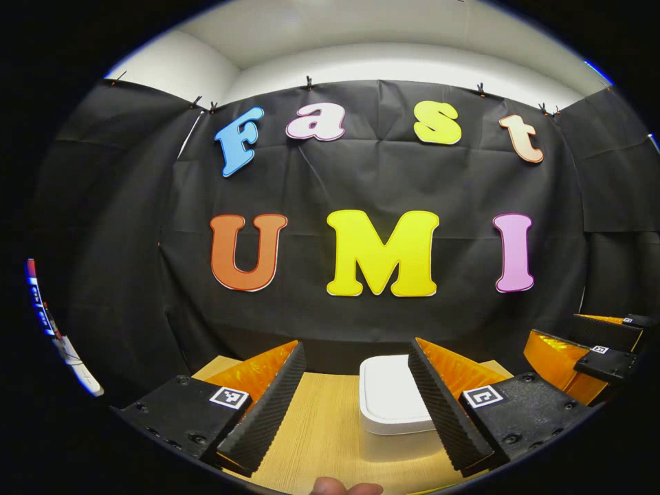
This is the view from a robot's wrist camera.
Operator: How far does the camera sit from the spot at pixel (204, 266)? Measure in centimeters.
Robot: Around 66.9 cm
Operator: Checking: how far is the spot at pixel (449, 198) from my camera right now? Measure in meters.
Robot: Around 0.612 m
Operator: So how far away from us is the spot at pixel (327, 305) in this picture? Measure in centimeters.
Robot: Around 62.9 cm
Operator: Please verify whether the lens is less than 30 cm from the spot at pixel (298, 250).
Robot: No
